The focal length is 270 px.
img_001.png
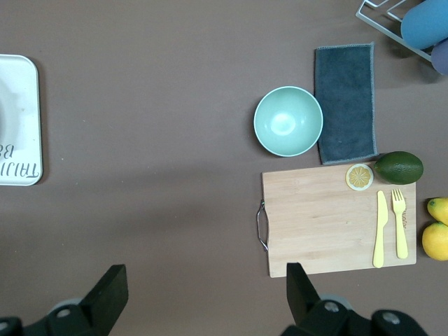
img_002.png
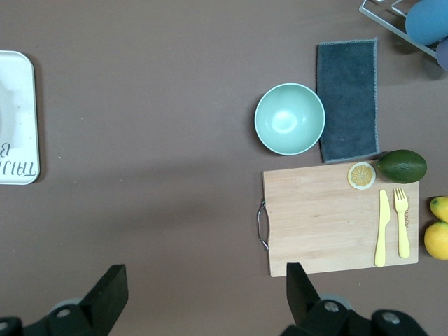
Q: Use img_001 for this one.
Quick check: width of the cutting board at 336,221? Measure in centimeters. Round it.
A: around 33 cm
